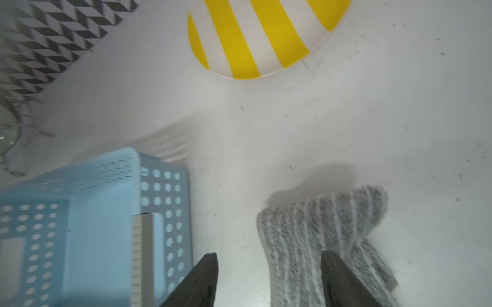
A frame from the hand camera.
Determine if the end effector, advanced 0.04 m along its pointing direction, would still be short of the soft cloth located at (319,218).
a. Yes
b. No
a.
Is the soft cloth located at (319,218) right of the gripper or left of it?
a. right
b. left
a.
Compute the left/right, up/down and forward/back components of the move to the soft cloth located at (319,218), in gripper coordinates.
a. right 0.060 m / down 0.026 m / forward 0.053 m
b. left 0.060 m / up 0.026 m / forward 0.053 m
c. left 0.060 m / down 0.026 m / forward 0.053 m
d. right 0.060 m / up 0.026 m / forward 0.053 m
a.
